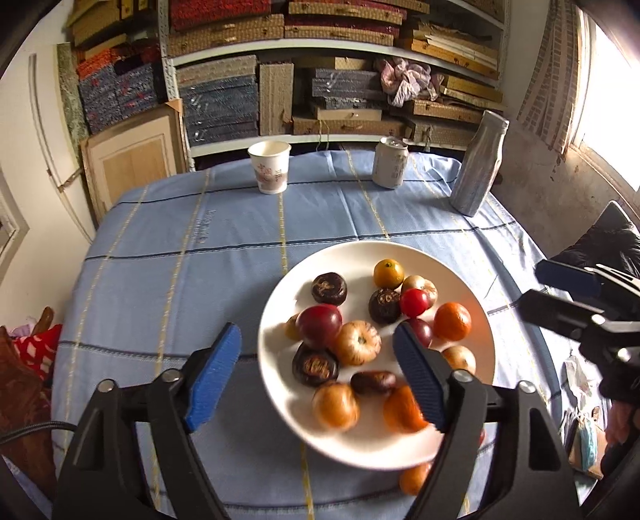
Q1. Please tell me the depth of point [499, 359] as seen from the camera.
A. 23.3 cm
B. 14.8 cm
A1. A

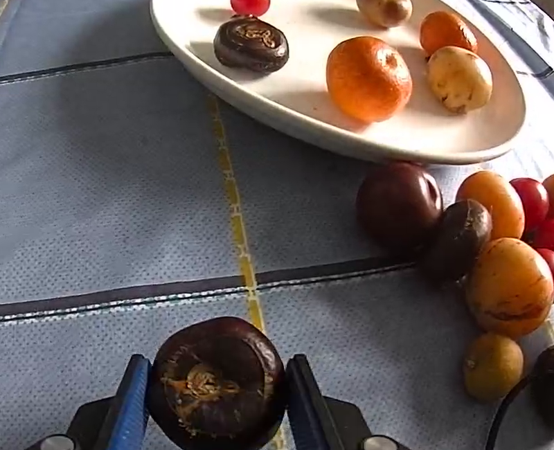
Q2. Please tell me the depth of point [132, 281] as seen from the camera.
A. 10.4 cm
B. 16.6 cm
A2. B

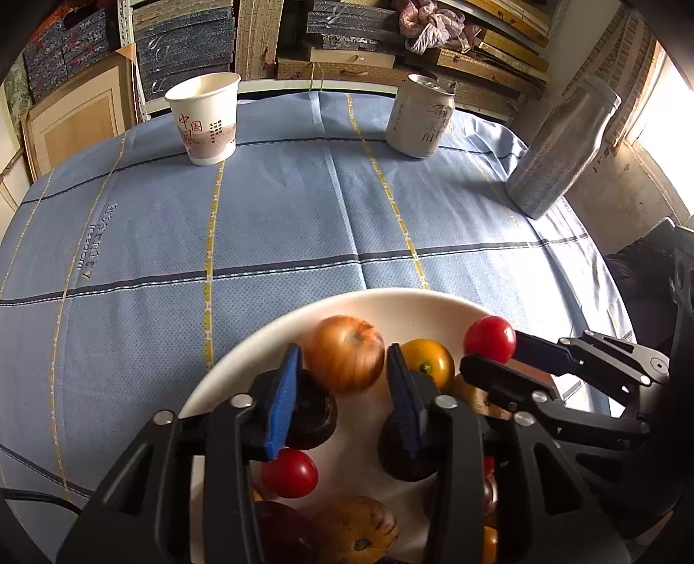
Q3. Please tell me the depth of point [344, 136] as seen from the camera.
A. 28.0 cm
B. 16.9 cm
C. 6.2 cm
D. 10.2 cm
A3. A

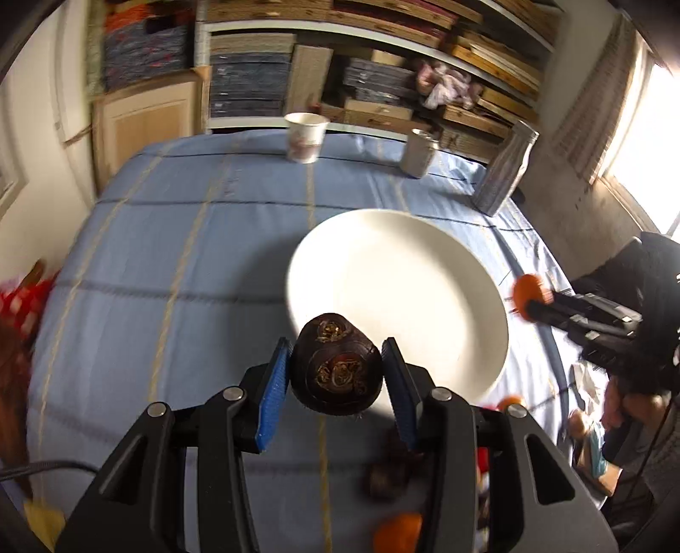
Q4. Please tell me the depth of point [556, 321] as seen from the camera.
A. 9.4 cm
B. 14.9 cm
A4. B

